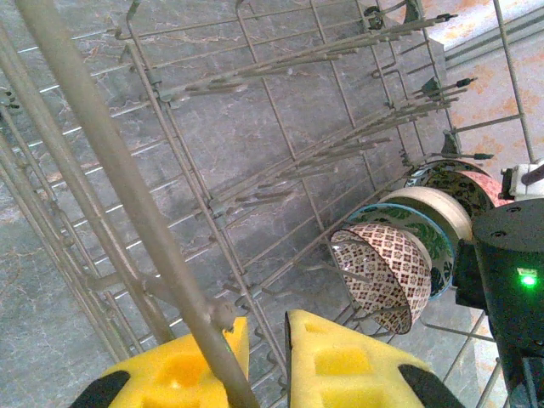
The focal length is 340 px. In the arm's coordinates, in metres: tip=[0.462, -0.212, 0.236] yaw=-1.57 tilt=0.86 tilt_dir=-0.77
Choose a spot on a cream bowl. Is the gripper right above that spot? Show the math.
Cream bowl: pixel (446, 212)
Where the gripper would land: (104, 277)
Error right in the image ≈ 0.275 m
Error up in the image ≈ 0.053 m
Image right, in the arm's axes = (cos(yaw), sin(yaw)) = (cos(-1.57), sin(-1.57)) = (0.001, -1.000)
Image up, in the arm's axes = (-sin(yaw), cos(yaw)) = (1.000, 0.001)
Move = error right × image right + error up × image up = 0.275 × (0.001, -1.000) + 0.053 × (1.000, 0.001) = (0.053, -0.275) m
New position = tip + move = (0.462, -0.212) + (0.053, -0.275) = (0.515, -0.487) m
Length of the move = √(0.053² + (-0.275)²) = 0.280 m
Lined up (within 0.02 m)? 0.280 ≥ 0.02, so no
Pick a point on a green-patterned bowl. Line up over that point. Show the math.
Green-patterned bowl: pixel (429, 243)
Where the gripper would land: (104, 277)
Error right in the image ≈ 0.247 m
Error up in the image ≈ 0.024 m
Image right, in the arm's axes = (cos(yaw), sin(yaw)) = (cos(-1.57), sin(-1.57)) = (0.001, -1.000)
Image up, in the arm's axes = (-sin(yaw), cos(yaw)) = (1.000, 0.001)
Move = error right × image right + error up × image up = 0.247 × (0.001, -1.000) + 0.024 × (1.000, 0.001) = (0.024, -0.247) m
New position = tip + move = (0.462, -0.212) + (0.024, -0.247) = (0.486, -0.459) m
Length of the move = √(0.024² + (-0.247)²) = 0.248 m
Lined up to begin with (within 0.02 m)? 0.248 ≥ 0.02, so no
